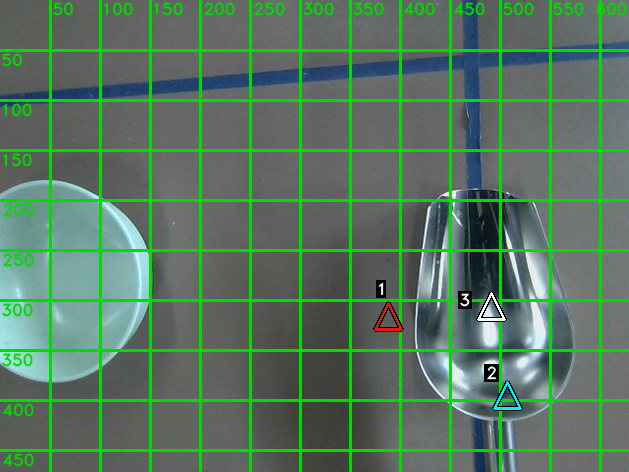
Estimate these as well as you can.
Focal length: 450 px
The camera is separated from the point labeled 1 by 332 millimetres.
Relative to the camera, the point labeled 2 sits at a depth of 291 millimetres.
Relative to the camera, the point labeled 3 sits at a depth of 300 millimetres.
